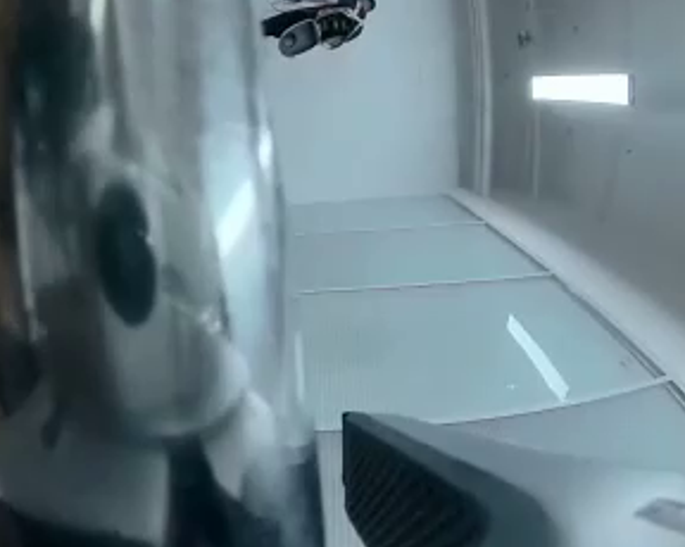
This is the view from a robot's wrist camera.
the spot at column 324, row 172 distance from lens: 4.3 metres
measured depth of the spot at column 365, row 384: 1.6 metres
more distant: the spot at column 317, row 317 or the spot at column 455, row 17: The spot at column 455, row 17
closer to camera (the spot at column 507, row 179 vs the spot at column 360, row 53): The spot at column 360, row 53
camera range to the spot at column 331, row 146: 4.2 metres
